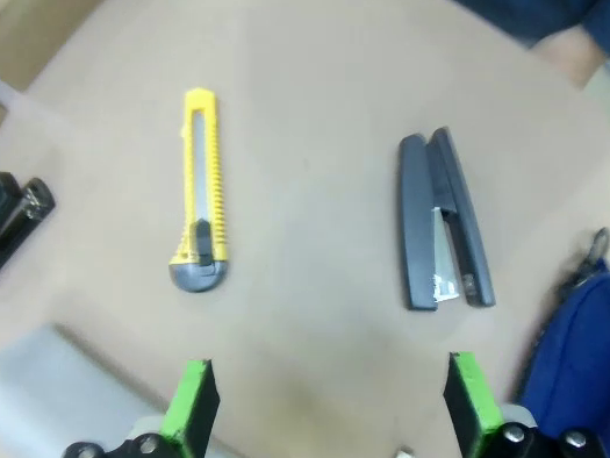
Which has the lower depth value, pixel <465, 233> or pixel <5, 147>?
pixel <465, 233>
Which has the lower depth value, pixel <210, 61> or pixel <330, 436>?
pixel <330, 436>
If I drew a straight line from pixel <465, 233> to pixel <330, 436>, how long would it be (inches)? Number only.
6.3
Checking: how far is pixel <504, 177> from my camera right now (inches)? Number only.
11.3
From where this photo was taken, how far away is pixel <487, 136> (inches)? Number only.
11.6
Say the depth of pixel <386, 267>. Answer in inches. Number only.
10.9
